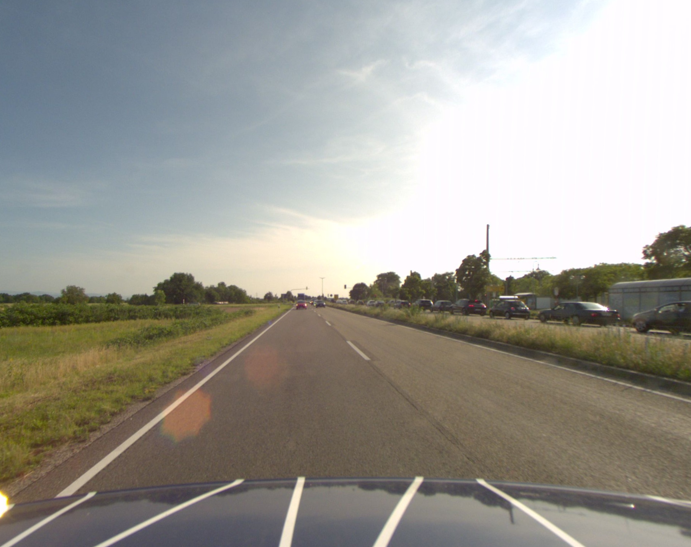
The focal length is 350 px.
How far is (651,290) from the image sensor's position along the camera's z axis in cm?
2548

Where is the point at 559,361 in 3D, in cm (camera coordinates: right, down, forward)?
(470, 199, 836)

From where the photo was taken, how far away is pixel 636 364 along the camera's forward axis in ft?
23.8

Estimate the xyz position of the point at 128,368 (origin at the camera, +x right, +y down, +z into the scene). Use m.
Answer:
(-5.95, 2.58, 8.65)

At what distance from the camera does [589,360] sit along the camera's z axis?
7.74 m

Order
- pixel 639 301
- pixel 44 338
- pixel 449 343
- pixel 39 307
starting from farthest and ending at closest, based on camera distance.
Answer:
pixel 39 307
pixel 639 301
pixel 44 338
pixel 449 343

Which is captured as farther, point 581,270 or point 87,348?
point 581,270

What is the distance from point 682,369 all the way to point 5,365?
18981 mm

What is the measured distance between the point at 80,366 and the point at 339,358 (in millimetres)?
7924

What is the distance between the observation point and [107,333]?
2077 cm

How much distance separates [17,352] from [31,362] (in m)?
2.92

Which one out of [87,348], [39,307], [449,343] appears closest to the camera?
[449,343]

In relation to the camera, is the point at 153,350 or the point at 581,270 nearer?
the point at 153,350

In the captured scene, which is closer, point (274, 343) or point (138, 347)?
point (274, 343)

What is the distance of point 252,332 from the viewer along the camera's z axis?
1752 centimetres

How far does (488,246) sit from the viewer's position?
50025 mm

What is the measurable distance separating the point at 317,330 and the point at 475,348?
9.34 m

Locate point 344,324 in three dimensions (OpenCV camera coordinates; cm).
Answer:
(-20, 333, 2260)

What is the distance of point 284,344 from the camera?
12.7 metres

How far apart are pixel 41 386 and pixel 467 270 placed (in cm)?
4214

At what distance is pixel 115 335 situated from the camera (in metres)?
18.5

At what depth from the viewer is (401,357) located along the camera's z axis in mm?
9899

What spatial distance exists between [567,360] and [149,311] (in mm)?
36820
